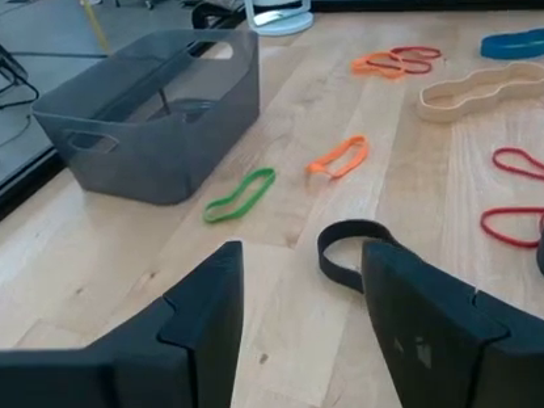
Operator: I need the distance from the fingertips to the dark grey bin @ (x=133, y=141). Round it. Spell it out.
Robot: Twenty-three centimetres
